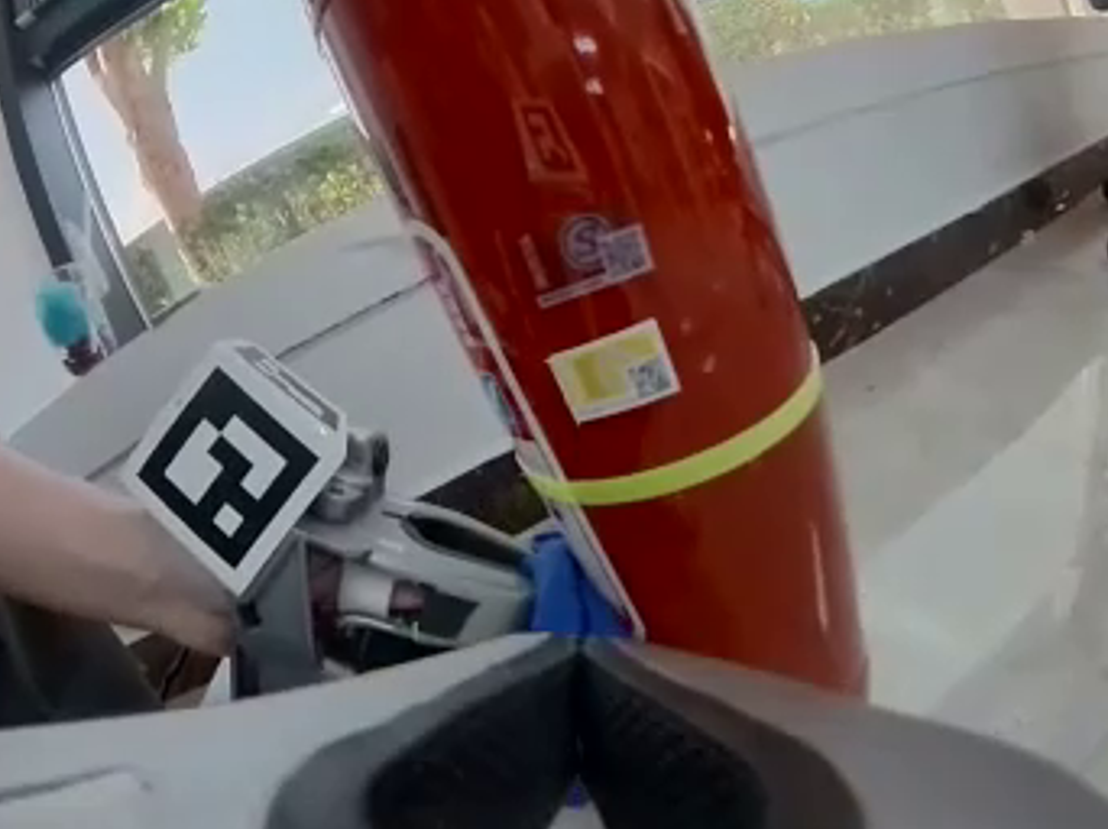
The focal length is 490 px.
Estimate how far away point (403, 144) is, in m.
0.128
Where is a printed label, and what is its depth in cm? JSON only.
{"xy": [620, 374], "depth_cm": 13.6}
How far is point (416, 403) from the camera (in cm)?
48.7
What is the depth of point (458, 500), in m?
0.513
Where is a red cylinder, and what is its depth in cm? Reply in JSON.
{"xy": [503, 21], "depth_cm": 10.6}
